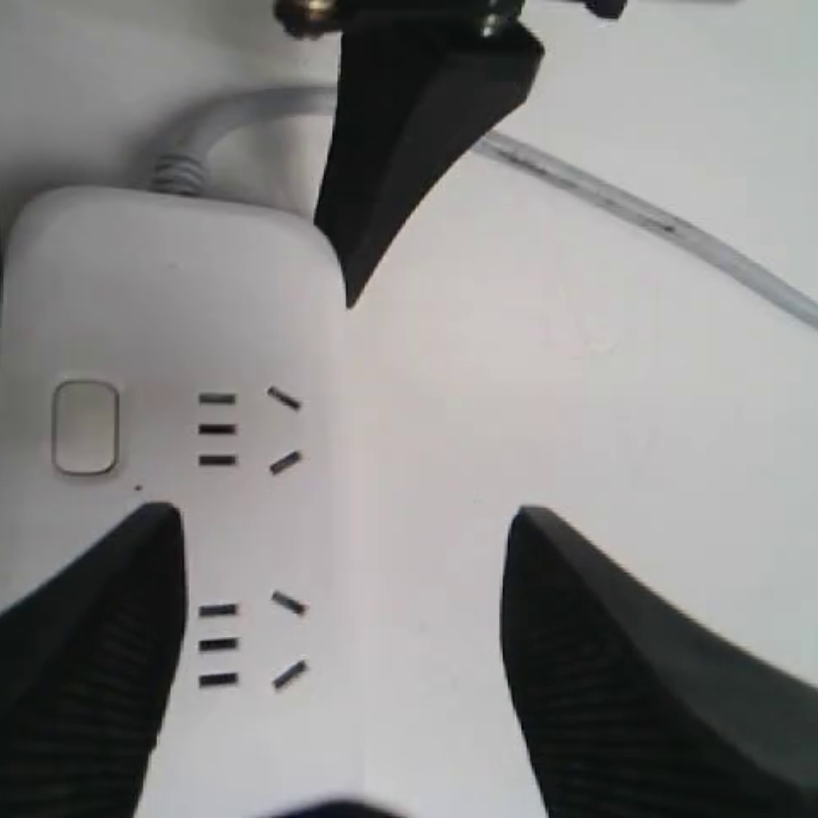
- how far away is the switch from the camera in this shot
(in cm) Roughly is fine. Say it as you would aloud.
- Sixteen centimetres
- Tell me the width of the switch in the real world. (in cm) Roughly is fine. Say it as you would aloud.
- One centimetre
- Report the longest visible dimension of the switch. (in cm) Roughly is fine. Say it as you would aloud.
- Two centimetres
